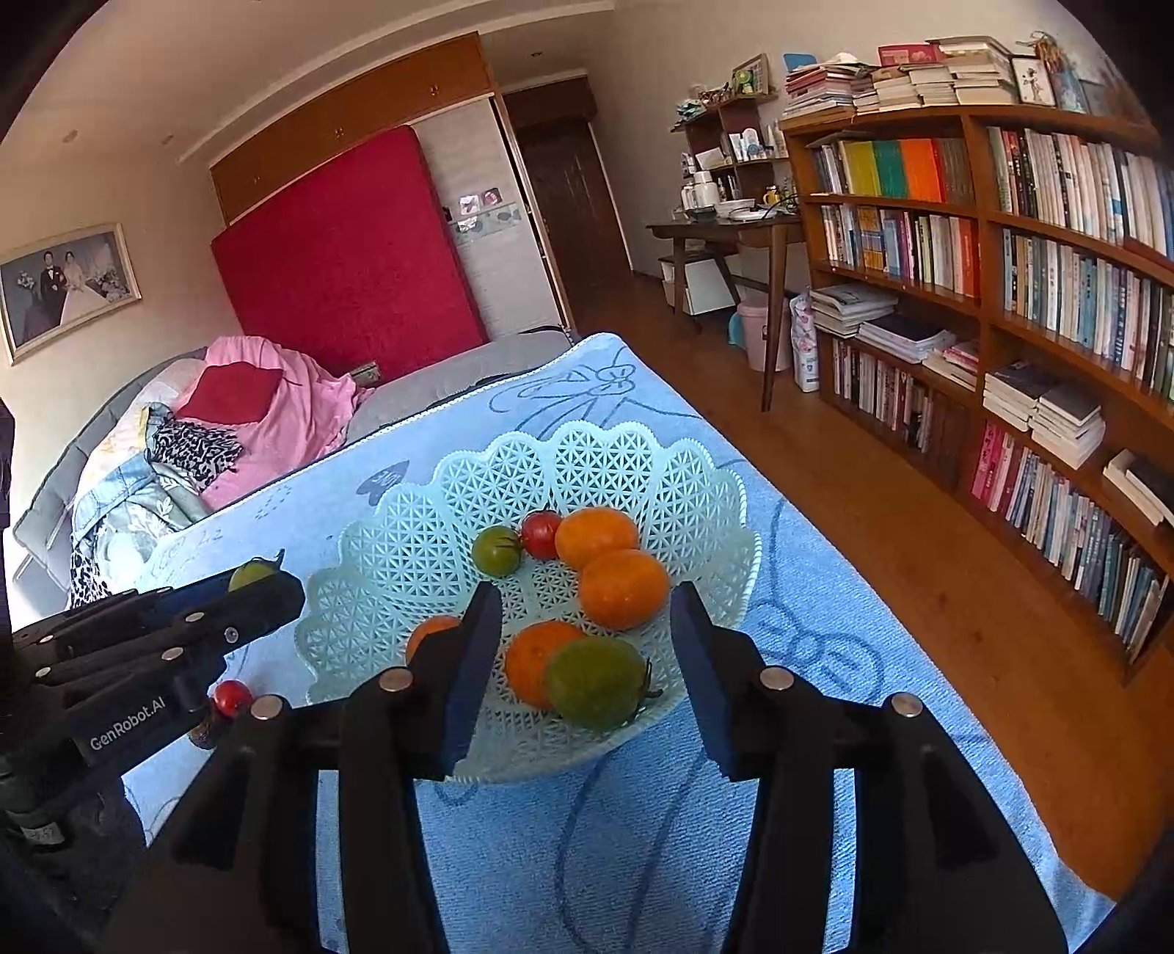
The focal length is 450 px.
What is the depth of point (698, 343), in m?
2.51
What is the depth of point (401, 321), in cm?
274.1
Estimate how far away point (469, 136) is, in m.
2.45
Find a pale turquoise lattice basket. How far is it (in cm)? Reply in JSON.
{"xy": [405, 568], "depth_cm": 24.6}
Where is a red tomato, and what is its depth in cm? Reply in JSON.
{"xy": [540, 525], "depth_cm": 24.9}
